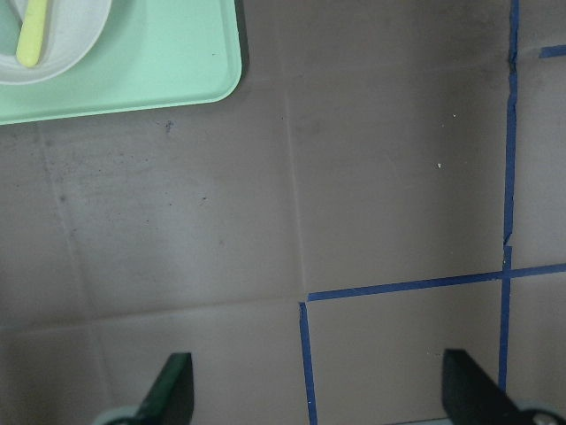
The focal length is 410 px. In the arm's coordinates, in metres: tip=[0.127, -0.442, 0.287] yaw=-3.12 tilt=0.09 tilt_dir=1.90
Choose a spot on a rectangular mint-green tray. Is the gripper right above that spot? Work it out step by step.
Rectangular mint-green tray: at (162, 53)
Going straight down, the gripper lands at: (290, 216)
Error right in the image ≈ -0.119 m
Error up in the image ≈ 0.168 m
Image right, in the arm's axes = (cos(yaw), sin(yaw)) = (cos(-3.12), sin(-3.12)) = (-1.000, -0.022)
Image up, in the arm's axes = (-sin(yaw), cos(yaw)) = (0.022, -1.000)
Move = error right · image right + error up · image up = -0.119 · (-1.000, -0.022) + 0.168 · (0.022, -1.000) = (0.123, -0.165) m
Goal = tip + move = (0.127, -0.442) + (0.123, -0.165) = (0.250, -0.607) m
Length of the move = √(0.123² + (-0.165)²) = 0.206 m
Lined up (within 0.02 m)? 0.206 ≥ 0.02, so no
